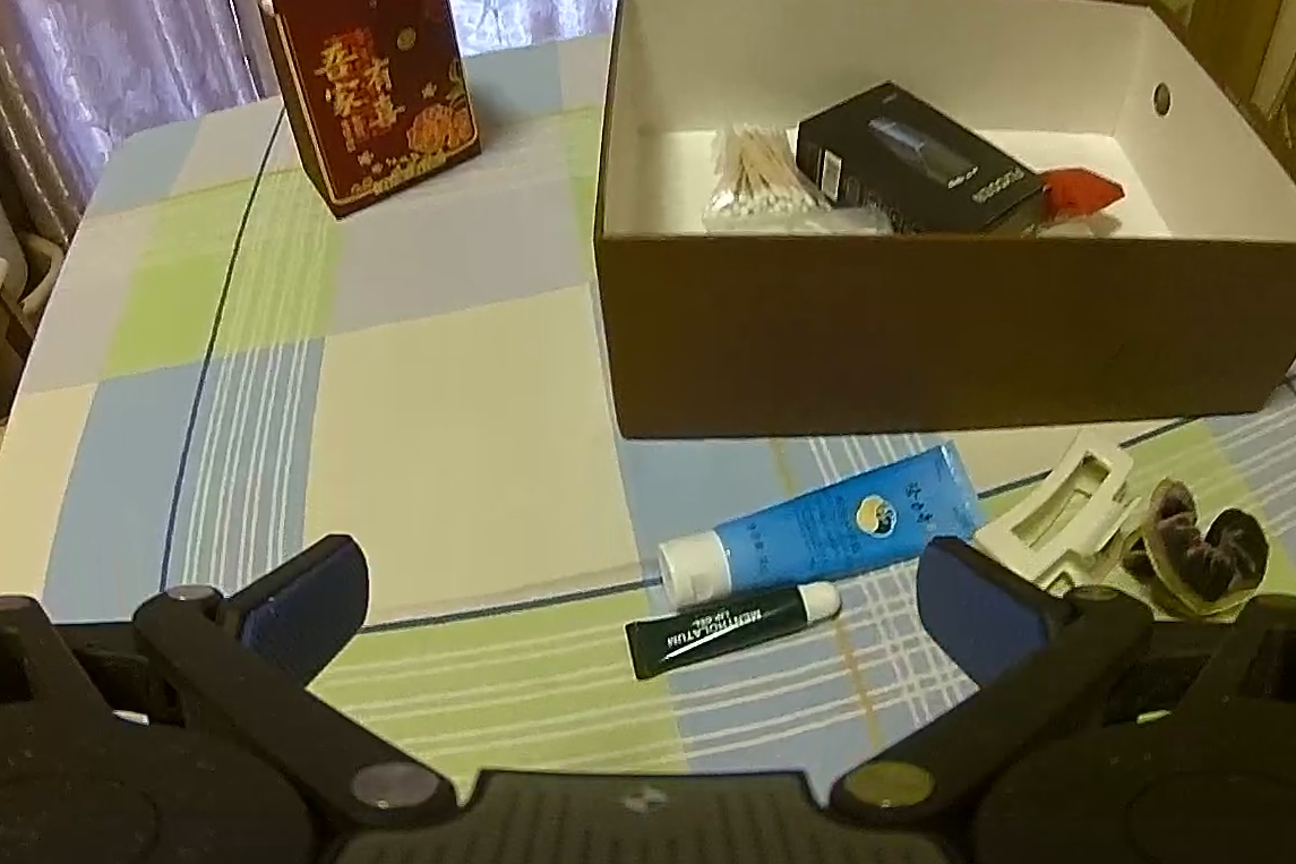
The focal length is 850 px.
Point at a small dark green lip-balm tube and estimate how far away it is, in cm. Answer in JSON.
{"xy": [728, 627], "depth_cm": 31.0}
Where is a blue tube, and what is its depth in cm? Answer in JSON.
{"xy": [820, 524], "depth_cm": 32.9}
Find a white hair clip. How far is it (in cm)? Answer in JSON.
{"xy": [1062, 507], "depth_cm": 31.8}
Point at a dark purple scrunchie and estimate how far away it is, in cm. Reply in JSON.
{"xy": [1203, 547], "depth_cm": 27.9}
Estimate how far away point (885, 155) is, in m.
0.441
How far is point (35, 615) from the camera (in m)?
0.076
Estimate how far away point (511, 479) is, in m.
0.370
